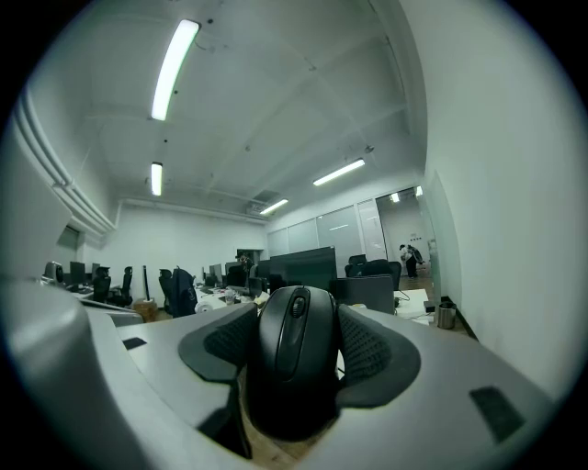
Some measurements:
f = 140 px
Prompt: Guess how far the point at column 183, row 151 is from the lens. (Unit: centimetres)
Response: 257.8 cm

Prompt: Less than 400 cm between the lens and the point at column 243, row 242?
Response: no

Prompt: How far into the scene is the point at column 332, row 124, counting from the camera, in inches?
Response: 104.9 in

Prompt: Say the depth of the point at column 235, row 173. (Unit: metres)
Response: 4.019 m

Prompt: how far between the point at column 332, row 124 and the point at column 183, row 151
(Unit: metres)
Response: 3.662 m

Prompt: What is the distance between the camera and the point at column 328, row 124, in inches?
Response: 105.0 in

